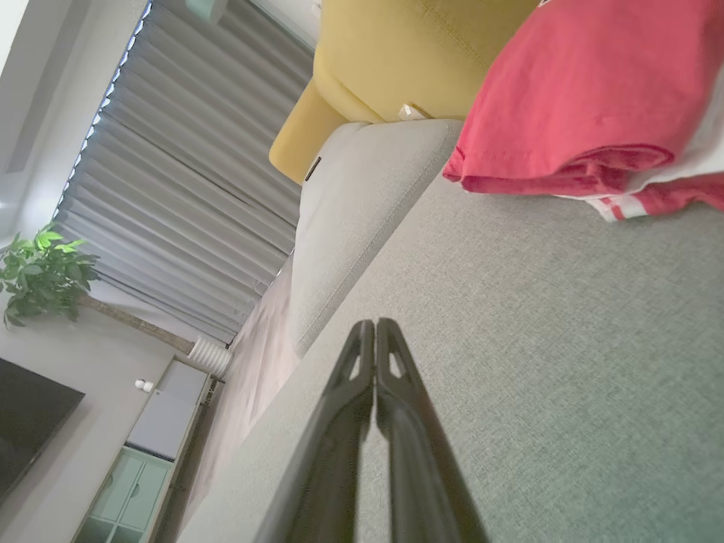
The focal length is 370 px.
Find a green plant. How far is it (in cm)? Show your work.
Pixel: (43, 270)
Edge pixels: (19, 325), (61, 242)
Apparent size = sqrt((61 - 19)^2 + (325 - 242)^2) = 93 px
Real size ≈ 72.2 cm
Distance = focal length * real size / apparent size = 370 * 72.2 / 93 = 287.2 cm
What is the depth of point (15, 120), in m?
2.477
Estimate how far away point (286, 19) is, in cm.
278.1
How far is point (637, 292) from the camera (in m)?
0.160
